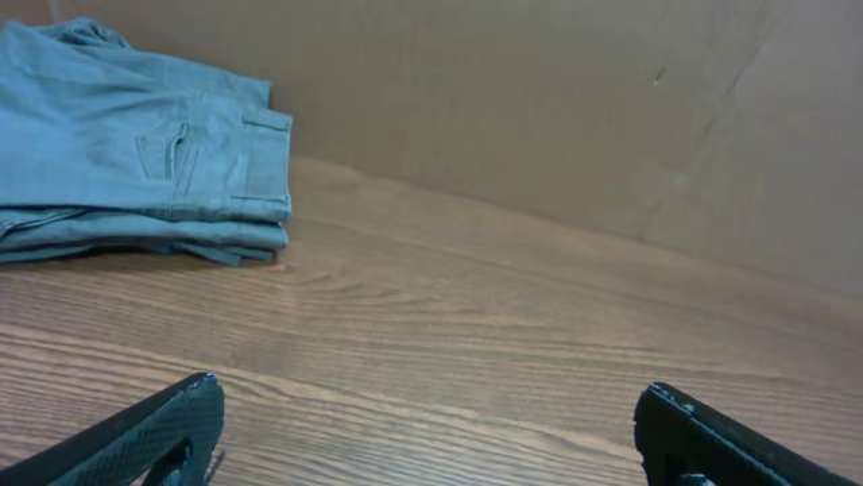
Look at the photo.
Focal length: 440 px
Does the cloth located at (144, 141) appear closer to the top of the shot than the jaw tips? Yes.
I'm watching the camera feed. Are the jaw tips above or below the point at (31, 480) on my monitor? The jaw tips appear above the point at (31, 480) in the picture.
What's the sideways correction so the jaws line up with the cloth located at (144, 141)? Compared with the fingertips, the cloth sits off to the side by 0.255m left.
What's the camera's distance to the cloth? The z-distance from the camera to the cloth is 0.383m.
